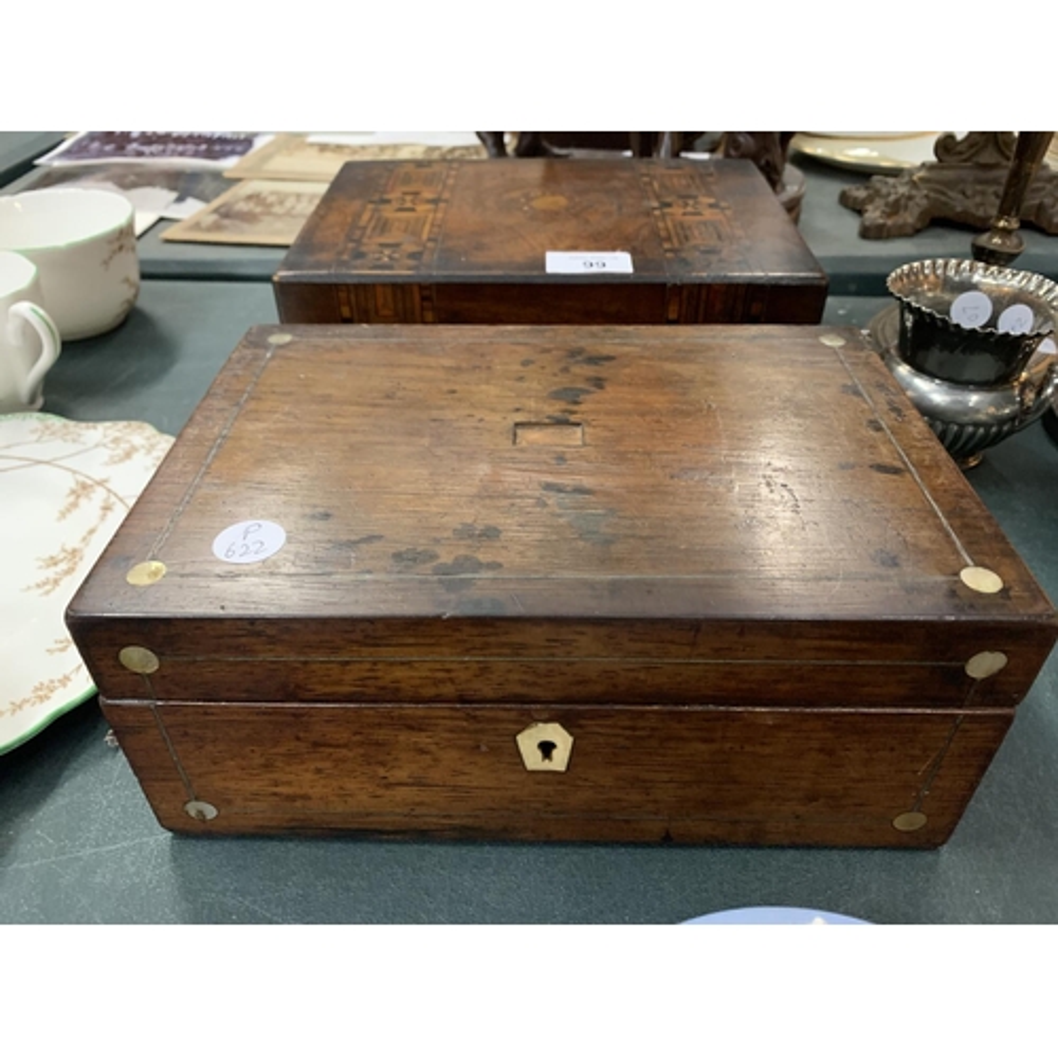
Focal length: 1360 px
how far the wooden box at (532, 219) from the white price sticker at (587, 263)
A) 10 cm
B) 7 cm
C) 5 cm
B) 7 cm
What's the depth of pixel (212, 223) in this frame?
A) 155 cm
B) 103 cm
B) 103 cm
Distance from camera to the wooden box at (532, 219): does it exceed 36 cm?
A) No
B) Yes
B) Yes
Estimate the distance from the camera to the white price sticker at (587, 263).
A) 76 cm
B) 143 cm
A) 76 cm
